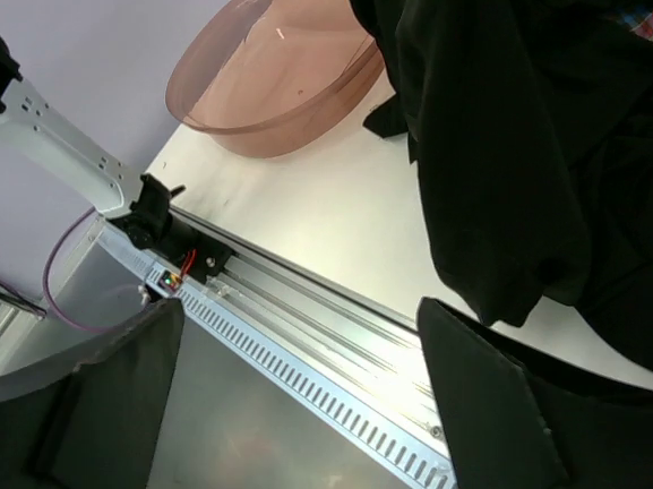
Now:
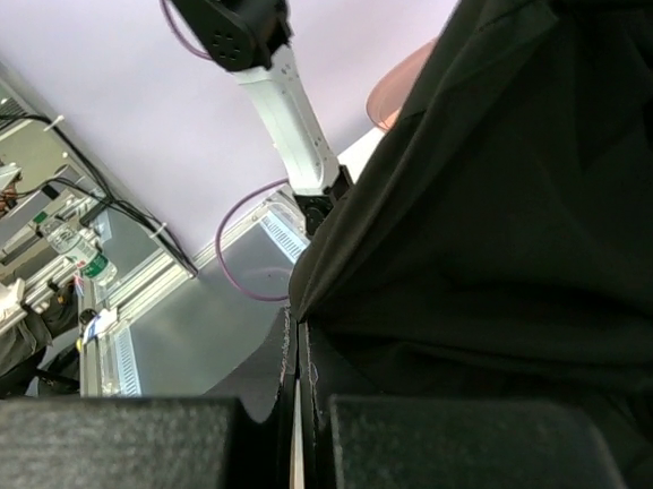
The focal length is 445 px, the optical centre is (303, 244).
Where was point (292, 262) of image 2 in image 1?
[137, 275]
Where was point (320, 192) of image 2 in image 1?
[129, 210]
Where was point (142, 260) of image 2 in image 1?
out of view
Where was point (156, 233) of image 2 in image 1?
out of view
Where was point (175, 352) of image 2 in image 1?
hidden
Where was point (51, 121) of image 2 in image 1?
out of view
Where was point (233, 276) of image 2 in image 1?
[84, 307]
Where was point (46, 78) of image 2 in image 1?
out of view
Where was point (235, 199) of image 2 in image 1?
[65, 224]
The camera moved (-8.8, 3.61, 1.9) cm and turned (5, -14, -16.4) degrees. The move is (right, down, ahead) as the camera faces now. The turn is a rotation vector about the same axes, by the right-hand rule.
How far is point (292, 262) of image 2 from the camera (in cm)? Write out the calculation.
In image 1: (137, 275)
Lens distortion: small
With the camera's turn undone = (137, 275) rotated by (-5, 14, 16.4) degrees = (244, 280)
Shift in x = 244 - 292 = -48 px
Pixels from centre = 244 - 303 = -59 px
Depth = (focal length · move right - pixels from centre · move ahead) / shift = (445 · (-8.8) - (-59) · 1.9) / (-48) = (-3916 - (-112.1)) / (-48) = -3803.9 / (-48) = 79.2 cm
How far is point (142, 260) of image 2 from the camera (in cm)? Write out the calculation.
In image 1: out of view, so can't triangulate
Estimated depth ≈ 105.7 cm
